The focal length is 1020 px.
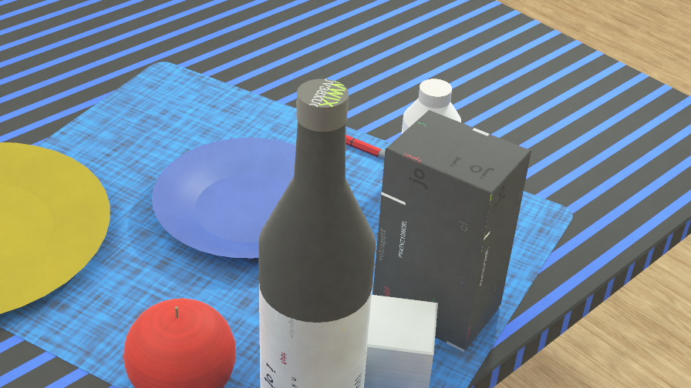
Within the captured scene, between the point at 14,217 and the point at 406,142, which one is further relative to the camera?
the point at 14,217

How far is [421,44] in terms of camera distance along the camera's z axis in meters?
1.230

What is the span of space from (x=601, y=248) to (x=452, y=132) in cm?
24.5

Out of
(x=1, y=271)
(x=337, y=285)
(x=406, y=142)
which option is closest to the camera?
(x=337, y=285)

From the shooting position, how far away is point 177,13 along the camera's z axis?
4.138 ft

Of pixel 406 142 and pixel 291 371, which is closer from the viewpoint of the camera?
pixel 291 371

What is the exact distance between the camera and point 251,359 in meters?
0.825

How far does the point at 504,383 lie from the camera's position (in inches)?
65.80

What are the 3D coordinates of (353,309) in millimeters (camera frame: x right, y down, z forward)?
(5, 75, 660)

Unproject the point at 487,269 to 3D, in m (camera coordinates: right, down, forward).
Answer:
(0.112, 0.060, 0.804)

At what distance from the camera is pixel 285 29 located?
124.2 cm

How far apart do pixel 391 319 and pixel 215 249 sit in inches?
7.65

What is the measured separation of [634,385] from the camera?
168.1 centimetres

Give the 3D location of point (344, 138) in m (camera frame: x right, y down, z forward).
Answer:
(-0.001, -0.033, 0.603)

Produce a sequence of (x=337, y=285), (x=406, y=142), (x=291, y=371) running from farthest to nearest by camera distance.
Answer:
1. (x=406, y=142)
2. (x=291, y=371)
3. (x=337, y=285)

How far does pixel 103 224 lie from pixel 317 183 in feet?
1.227

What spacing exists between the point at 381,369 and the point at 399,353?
0.023 metres

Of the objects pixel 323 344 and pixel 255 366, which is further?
pixel 255 366

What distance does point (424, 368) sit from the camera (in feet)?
2.542

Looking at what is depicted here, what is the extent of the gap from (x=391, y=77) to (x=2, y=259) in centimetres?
48.5

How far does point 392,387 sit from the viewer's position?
0.793 metres

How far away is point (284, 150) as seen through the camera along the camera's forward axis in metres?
1.019

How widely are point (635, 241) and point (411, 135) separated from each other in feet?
0.980
